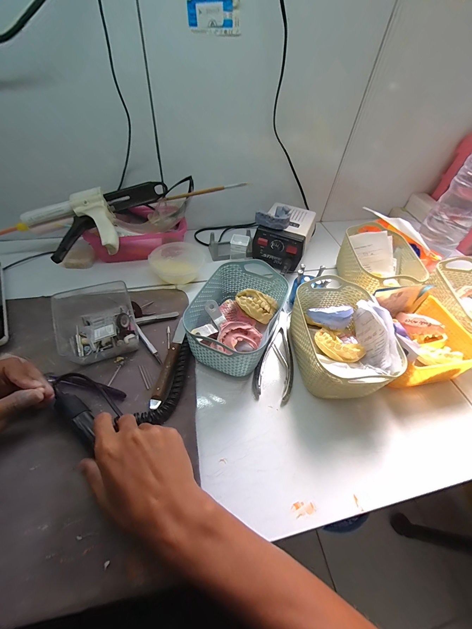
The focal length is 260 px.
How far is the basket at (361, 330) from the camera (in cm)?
38.8
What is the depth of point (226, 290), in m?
0.365
